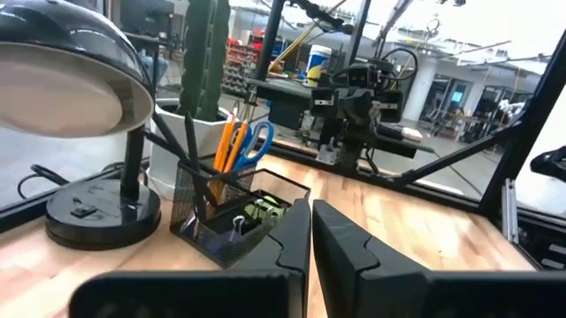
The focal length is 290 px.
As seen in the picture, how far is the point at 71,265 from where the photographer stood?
1.020ft

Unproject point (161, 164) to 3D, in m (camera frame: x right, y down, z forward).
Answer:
(-0.206, 0.004, 0.475)

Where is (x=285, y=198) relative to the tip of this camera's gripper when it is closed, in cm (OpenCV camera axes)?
(-1.1, 4.5, 40.5)

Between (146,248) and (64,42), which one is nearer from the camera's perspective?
(64,42)

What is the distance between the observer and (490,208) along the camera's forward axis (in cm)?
78.0

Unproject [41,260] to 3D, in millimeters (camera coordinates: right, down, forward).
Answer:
(-267, 107, 309)

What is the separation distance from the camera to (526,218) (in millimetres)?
808

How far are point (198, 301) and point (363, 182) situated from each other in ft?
2.589

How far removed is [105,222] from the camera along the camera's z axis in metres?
0.348

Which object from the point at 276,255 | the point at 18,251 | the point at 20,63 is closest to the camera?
the point at 276,255

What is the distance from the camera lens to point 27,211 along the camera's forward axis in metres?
0.355

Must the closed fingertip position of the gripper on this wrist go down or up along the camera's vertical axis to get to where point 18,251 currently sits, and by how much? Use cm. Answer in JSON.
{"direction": "down", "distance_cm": 7.9}

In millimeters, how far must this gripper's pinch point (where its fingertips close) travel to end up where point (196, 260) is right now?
302

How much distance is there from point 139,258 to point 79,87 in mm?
212

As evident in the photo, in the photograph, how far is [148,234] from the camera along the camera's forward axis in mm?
381

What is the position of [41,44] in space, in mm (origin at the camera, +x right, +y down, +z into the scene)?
(-172, -83, 200)

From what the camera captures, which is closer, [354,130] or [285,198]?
[285,198]

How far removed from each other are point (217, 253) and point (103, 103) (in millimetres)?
222

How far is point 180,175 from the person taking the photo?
0.398 metres

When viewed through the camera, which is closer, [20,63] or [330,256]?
[330,256]

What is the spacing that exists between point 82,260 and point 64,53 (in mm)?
232

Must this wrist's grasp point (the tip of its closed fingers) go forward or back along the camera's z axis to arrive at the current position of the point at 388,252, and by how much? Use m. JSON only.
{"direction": "back", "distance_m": 0.044}

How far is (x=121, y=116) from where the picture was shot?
0.911 feet

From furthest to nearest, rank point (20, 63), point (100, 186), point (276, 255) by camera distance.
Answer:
point (100, 186)
point (20, 63)
point (276, 255)

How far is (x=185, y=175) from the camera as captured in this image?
1.298 ft

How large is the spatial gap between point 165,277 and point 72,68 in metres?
0.251

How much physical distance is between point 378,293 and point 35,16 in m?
0.288
